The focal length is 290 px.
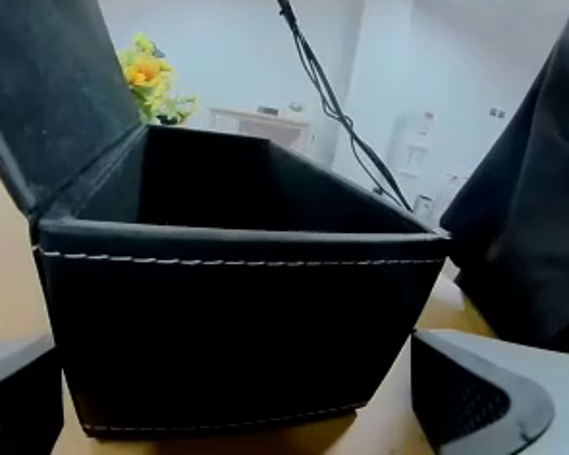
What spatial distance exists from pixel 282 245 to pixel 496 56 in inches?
164.79

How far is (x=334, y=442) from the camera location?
11.9 centimetres

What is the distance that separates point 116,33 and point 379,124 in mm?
3680

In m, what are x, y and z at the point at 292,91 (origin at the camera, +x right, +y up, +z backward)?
(0.116, 1.612, -3.245)

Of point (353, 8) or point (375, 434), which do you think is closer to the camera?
point (375, 434)

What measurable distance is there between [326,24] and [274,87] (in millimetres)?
977

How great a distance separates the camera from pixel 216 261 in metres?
0.080

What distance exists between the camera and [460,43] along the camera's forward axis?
2.765 meters

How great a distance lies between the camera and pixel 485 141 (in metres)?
3.148

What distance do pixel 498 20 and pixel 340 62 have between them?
2.049 metres

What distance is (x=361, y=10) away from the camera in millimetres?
2789

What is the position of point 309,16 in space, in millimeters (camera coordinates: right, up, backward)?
(348, 2429, -2876)

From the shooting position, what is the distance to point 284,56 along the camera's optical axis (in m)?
3.094

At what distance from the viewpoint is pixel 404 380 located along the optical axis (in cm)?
16.0

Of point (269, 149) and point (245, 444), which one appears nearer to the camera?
point (245, 444)

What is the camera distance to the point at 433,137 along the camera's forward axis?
126.39 inches

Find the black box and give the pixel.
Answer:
[238, 307]

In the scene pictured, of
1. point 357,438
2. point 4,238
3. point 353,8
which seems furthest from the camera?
point 353,8
